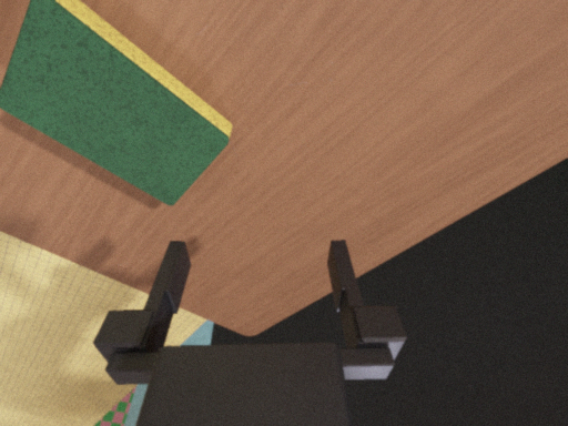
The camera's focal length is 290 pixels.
> Report the depth value at the sponge at (109, 100). Use mm. A rough figure will do. Format: JSON
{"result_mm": 162}
> does the spot at pixel (310, 46) exceed 100 mm in distance from the camera
Format: JSON
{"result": true}
> Next: the spot at pixel (554, 149) or the spot at pixel (507, 220), which is closer to the camera? Format: JSON
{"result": "spot at pixel (554, 149)"}
